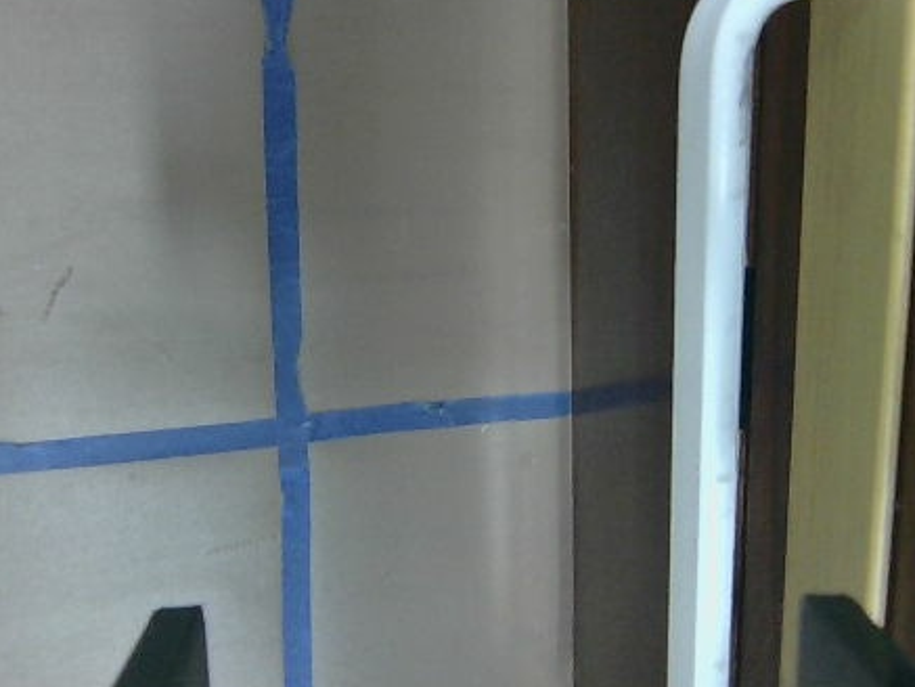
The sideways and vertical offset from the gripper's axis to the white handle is 3.9 cm to the right and 10.1 cm up.
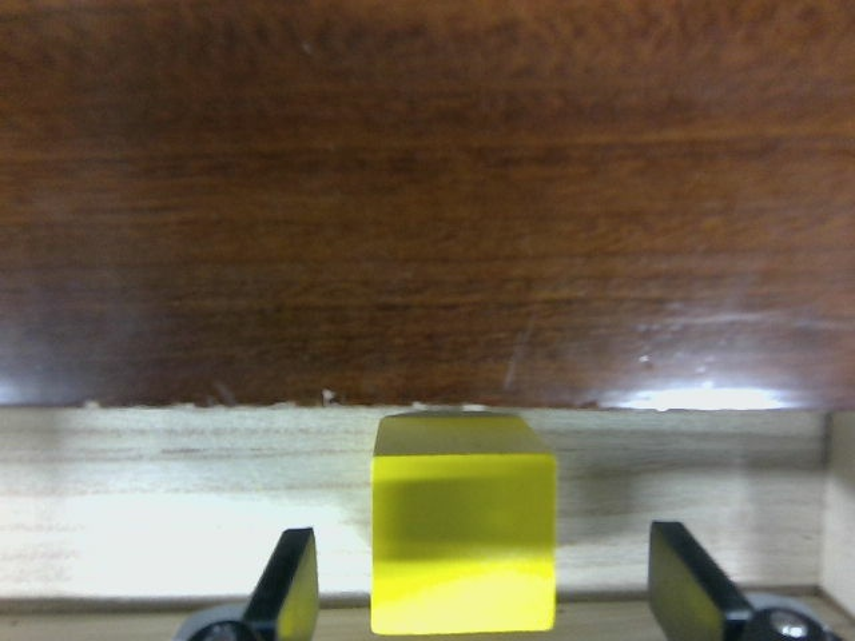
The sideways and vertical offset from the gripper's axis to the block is 0.5 cm to the left and 1.6 cm up.
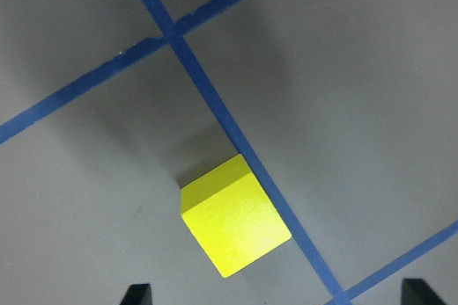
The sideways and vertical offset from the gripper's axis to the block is 2.1 cm to the left and 0.8 cm up.
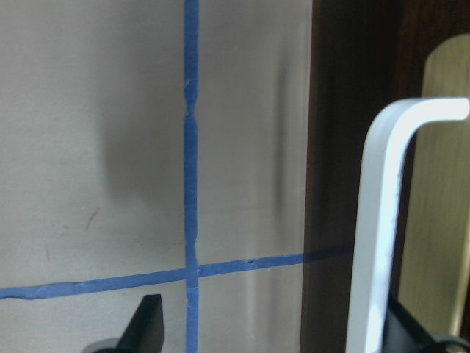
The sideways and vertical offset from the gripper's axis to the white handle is 5.0 cm to the right and 8.1 cm up.
